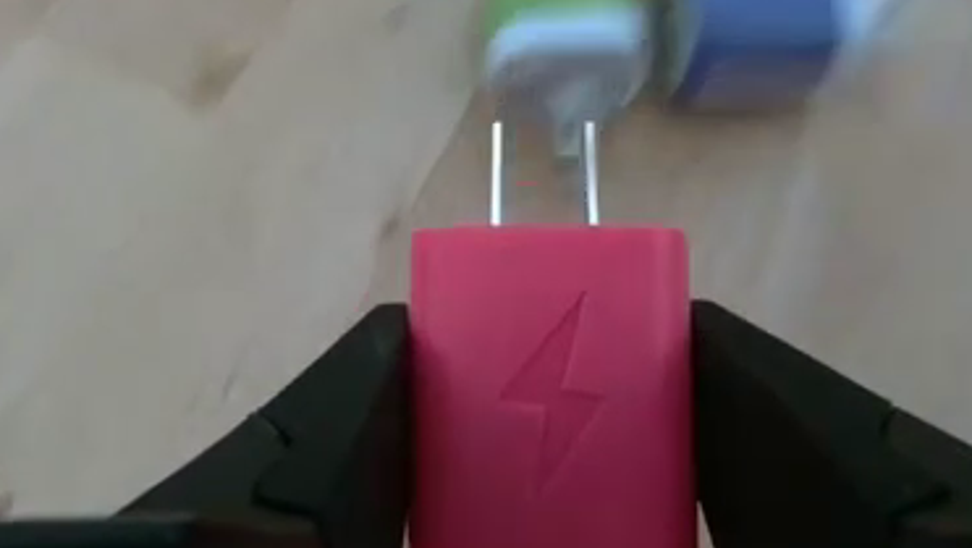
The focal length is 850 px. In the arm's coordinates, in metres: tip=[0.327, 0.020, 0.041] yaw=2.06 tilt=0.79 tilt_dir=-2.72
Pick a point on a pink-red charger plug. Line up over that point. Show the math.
Pink-red charger plug: at (551, 397)
Going straight down, the gripper lands at: (538, 333)
Error right in the image ≈ -0.001 m
Error up in the image ≈ -0.011 m
Image right, in the arm's axes = (cos(yaw), sin(yaw)) = (cos(2.06), sin(2.06)) = (-0.470, 0.883)
Image up, in the arm's axes = (-sin(yaw), cos(yaw)) = (-0.883, -0.470)
Move = error right · image right + error up · image up = -0.001 · (-0.470, 0.883) + (-0.011) · (-0.883, -0.470) = (0.010, 0.004) m
New position = tip + move = (0.327, 0.020) + (0.010, 0.004) = (0.337, 0.024) m
Distance to move = √(0.010² + 0.004²) = 0.011 m
Lined up before the move (within 0.02 m)? 0.011 < 0.02, so yes
